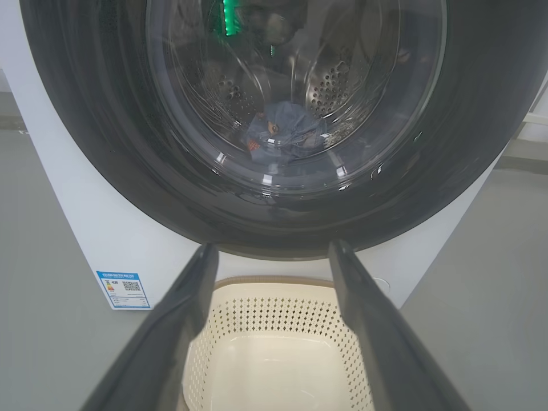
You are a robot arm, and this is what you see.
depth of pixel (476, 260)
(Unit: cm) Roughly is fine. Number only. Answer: 73
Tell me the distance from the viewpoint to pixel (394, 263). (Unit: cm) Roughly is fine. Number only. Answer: 48
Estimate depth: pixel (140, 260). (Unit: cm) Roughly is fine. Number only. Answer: 44
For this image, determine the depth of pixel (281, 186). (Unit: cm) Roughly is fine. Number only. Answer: 39
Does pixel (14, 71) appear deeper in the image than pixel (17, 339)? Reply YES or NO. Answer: NO
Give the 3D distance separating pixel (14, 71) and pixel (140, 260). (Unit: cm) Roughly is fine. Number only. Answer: 28
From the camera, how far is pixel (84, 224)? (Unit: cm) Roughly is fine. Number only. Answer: 39
